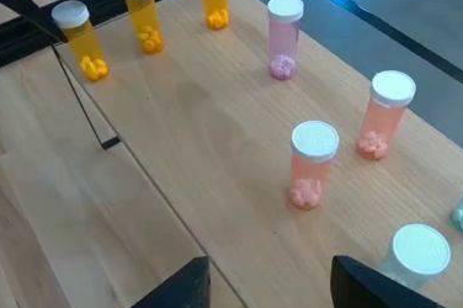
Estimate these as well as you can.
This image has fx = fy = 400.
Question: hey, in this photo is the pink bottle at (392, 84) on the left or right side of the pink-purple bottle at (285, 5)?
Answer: right

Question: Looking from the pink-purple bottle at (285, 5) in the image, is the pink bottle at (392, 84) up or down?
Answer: down

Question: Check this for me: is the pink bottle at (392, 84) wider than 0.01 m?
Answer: yes

